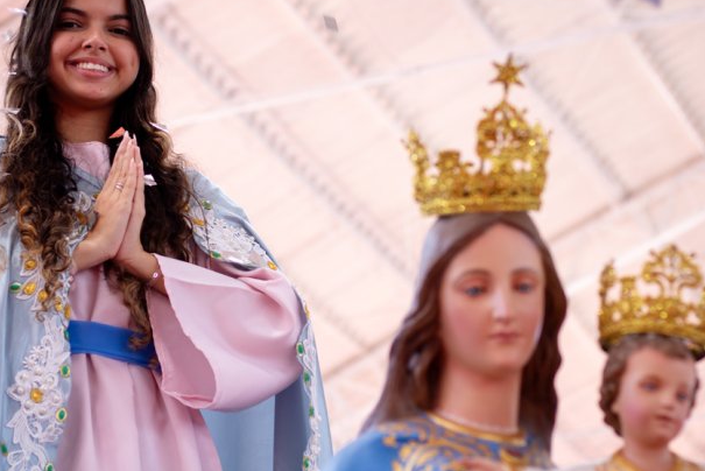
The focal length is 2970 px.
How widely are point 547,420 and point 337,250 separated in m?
20.5

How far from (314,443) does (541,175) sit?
238 cm

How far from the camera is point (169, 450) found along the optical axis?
5802 mm

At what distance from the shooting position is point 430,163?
371cm

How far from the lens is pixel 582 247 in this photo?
26139 mm

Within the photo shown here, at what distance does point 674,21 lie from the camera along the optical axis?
2082 cm

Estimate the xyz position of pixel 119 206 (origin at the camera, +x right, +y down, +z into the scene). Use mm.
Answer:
(-459, -56, 5842)

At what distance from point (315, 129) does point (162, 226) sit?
1598 centimetres

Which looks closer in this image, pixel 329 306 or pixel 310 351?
pixel 310 351

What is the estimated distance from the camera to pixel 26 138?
6020 millimetres

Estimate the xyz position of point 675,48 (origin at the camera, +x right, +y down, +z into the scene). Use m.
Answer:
(2.52, -1.46, 23.18)

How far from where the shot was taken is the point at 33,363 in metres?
5.59

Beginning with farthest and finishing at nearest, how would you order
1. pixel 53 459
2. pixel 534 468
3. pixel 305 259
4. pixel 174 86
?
pixel 305 259, pixel 174 86, pixel 53 459, pixel 534 468

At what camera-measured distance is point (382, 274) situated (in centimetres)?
2514

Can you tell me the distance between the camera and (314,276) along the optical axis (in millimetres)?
24530

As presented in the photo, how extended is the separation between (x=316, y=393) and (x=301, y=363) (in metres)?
0.09

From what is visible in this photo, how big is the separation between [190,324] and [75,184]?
49 cm

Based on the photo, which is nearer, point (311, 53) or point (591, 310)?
point (311, 53)

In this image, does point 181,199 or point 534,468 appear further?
point 181,199

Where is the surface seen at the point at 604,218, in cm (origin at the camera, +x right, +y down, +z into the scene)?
(217, -15, 2569)

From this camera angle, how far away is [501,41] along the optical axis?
21778mm

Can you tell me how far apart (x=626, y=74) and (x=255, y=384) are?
57.8 ft

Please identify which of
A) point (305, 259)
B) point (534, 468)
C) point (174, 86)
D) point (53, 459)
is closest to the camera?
point (534, 468)
